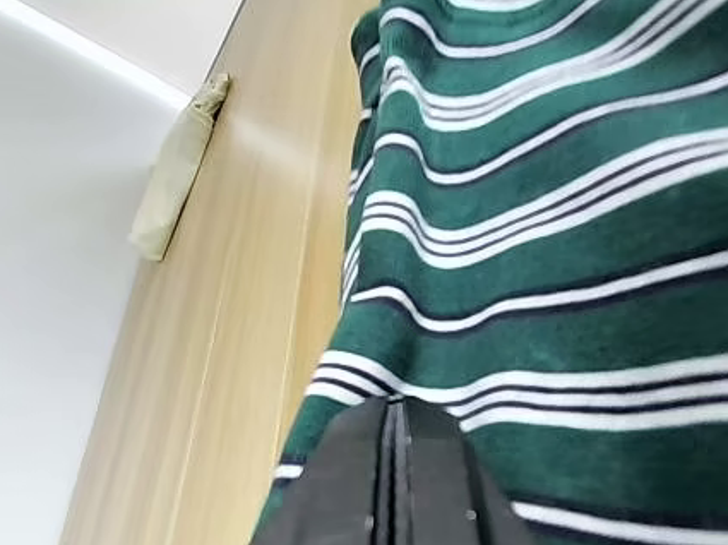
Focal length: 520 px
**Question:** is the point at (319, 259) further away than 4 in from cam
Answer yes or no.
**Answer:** Yes

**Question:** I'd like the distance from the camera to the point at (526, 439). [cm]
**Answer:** 8.5 cm

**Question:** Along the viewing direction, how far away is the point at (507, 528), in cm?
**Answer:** 5.7 cm

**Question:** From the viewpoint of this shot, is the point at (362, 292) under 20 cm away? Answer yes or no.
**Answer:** Yes

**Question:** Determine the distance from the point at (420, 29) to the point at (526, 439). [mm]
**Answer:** 139 mm

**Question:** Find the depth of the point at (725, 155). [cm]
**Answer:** 9.5 cm

